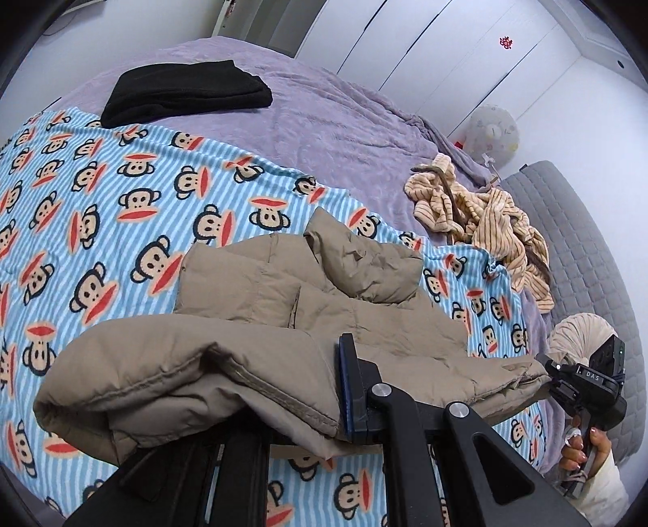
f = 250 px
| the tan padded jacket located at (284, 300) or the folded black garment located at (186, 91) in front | tan padded jacket |
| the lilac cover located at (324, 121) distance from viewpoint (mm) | 682 |
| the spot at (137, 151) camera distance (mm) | 340 |
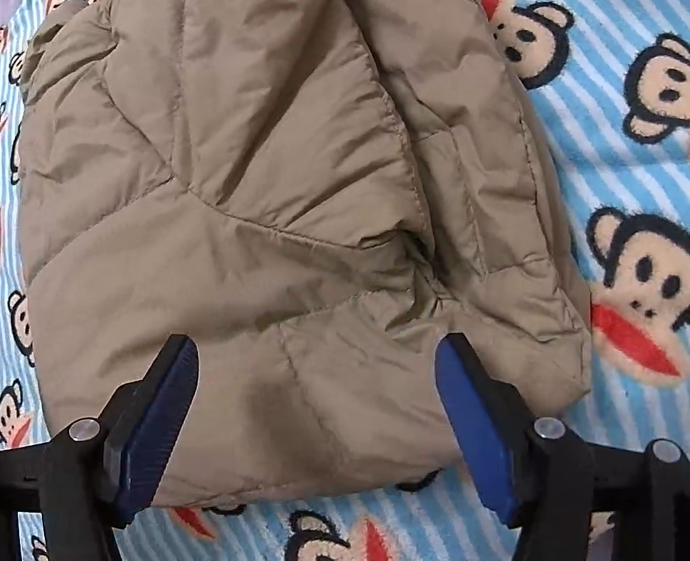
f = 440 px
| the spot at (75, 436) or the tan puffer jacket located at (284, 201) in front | spot at (75, 436) |
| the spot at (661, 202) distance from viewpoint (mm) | 170 |
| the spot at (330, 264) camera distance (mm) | 152 |
